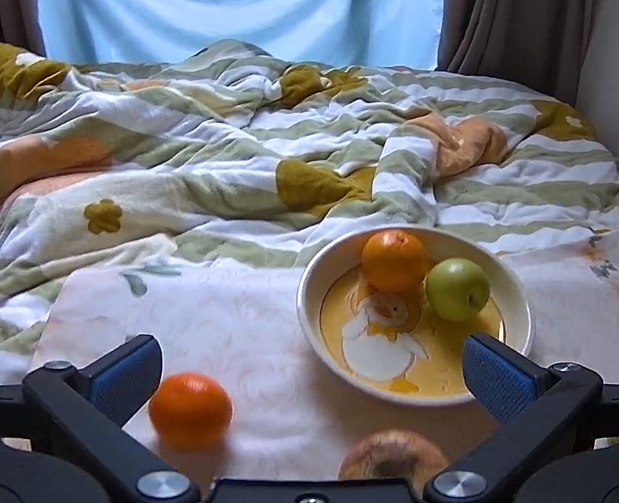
For the rumpled striped flower quilt located at (110, 174) versus the cream bowl located at (312, 295), closer to the camera is the cream bowl.
Along the optical axis, the floral cloth located at (244, 328) is offset behind the reddish apple located at (393, 456) by 5.7 inches.
The depth at the loose orange located at (190, 411) is 12.4 inches.
In this photo, of the green apple located at (457, 289) and the spot at (445, 438), the more distant one is the green apple located at (457, 289).
From the viewpoint of this photo, the spot at (46, 188) is 31.9 inches away.
distance from the green apple located at (457, 289) to the loose orange located at (190, 411) is roughly 8.8 inches
The spot at (570, 57) appears at a camera distance of 50.8 inches.
Between the spot at (217, 431) and the spot at (158, 11), the one more in the foreground is the spot at (217, 431).
